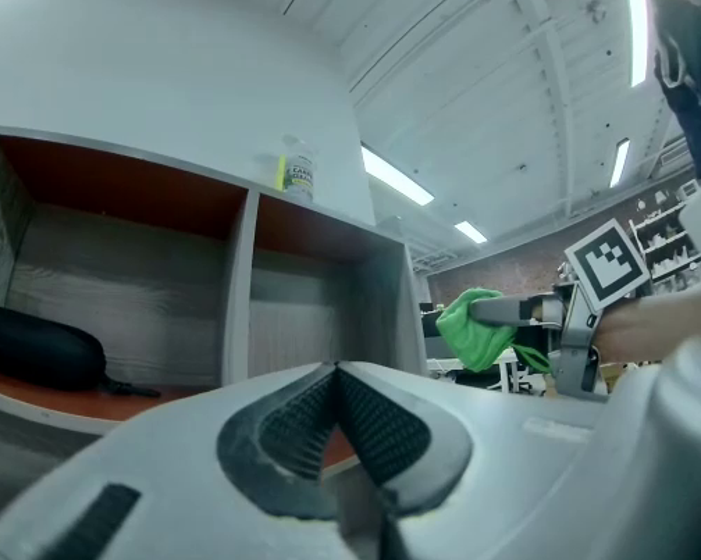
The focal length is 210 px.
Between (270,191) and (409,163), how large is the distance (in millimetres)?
2270

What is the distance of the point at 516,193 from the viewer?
101.50 inches

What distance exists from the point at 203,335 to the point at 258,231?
156 mm

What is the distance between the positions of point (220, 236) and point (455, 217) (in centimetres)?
357.5

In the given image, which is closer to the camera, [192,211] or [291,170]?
[192,211]

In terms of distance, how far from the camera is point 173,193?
0.16 m

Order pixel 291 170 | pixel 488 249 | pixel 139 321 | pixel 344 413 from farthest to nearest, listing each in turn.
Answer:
1. pixel 488 249
2. pixel 291 170
3. pixel 139 321
4. pixel 344 413

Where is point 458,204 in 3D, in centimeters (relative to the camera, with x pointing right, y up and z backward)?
(159.2, 106.7, -281.1)

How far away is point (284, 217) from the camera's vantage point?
9.37 inches

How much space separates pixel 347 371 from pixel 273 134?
1.566 feet

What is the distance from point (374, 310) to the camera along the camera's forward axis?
0.38 m

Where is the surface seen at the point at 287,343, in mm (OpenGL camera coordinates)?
(-95, -100, -307)

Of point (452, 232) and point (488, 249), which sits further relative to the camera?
point (488, 249)

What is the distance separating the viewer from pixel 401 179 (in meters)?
1.89

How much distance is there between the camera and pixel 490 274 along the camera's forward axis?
4.39 m

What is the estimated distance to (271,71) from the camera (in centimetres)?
41.9

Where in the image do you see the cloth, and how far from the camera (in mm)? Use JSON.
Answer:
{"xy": [479, 328], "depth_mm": 234}

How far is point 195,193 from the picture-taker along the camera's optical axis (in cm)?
17.2
